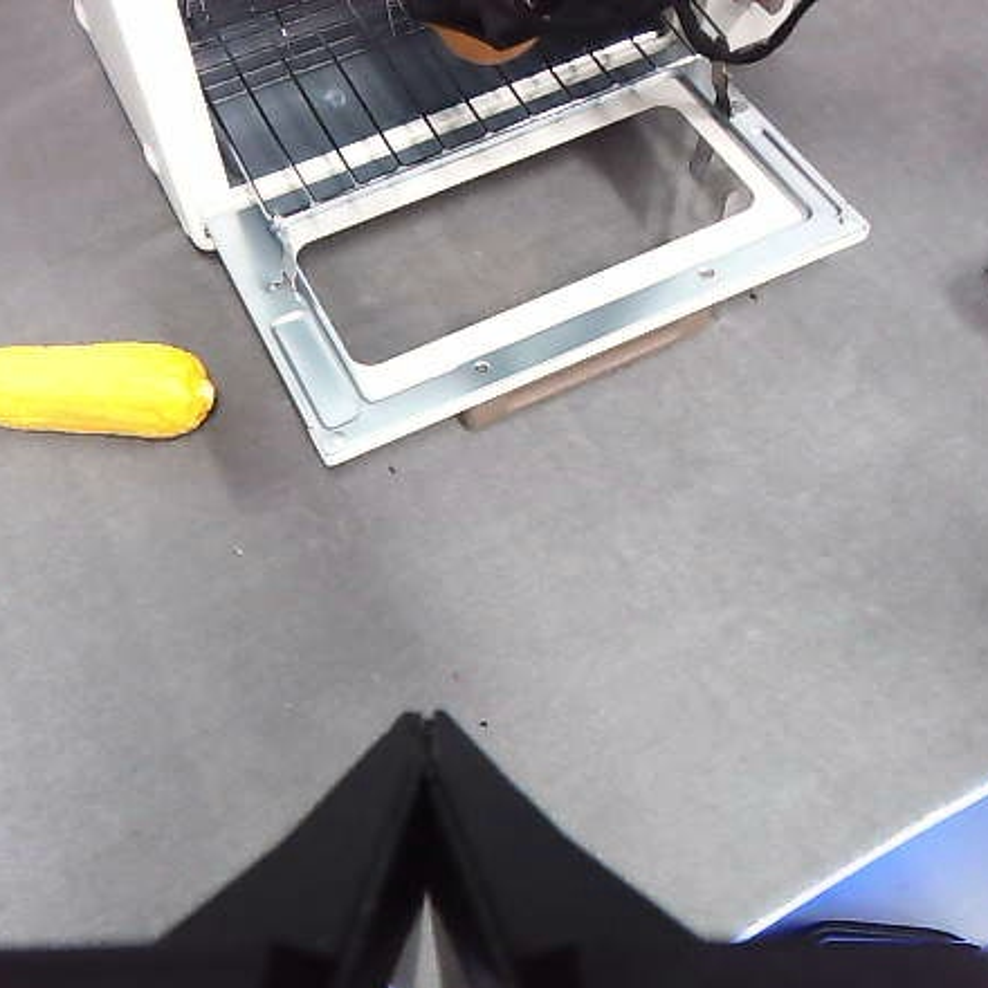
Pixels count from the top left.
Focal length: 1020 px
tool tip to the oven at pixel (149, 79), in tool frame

0.117 m to the left / 0.102 m up / 0.371 m forward

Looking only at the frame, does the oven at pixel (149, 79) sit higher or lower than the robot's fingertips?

higher

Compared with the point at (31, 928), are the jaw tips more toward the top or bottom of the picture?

top

